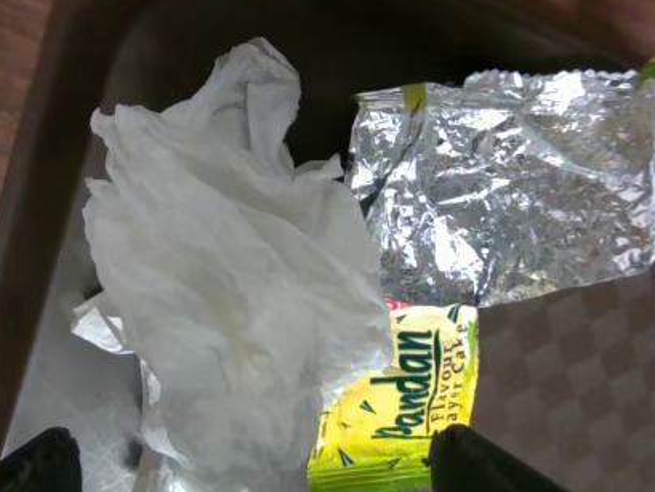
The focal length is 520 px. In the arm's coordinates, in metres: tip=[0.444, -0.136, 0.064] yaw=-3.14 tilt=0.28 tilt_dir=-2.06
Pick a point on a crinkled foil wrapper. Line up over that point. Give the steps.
Crinkled foil wrapper: at (527, 178)
Going straight down, the gripper lands at: (234, 400)
Gap right in the image ≈ 0.081 m
Gap up in the image ≈ 0.049 m
Image right, in the arm's axes = (cos(yaw), sin(yaw)) = (cos(-3.14), sin(-3.14)) = (-1.000, -0.002)
Image up, in the arm's axes = (-sin(yaw), cos(yaw)) = (0.002, -1.000)
Move = gap right * image right + gap up * image up = 0.081 * (-1.000, -0.002) + 0.049 * (0.002, -1.000) = (-0.081, -0.049) m
New position = tip + move = (0.444, -0.136) + (-0.081, -0.049) = (0.363, -0.185) m
Length of the move = sqrt((-0.081)^2 + (-0.049)^2) = 0.095 m
Lined up before moving (within 0.02 m)? 0.095 >= 0.02, so no
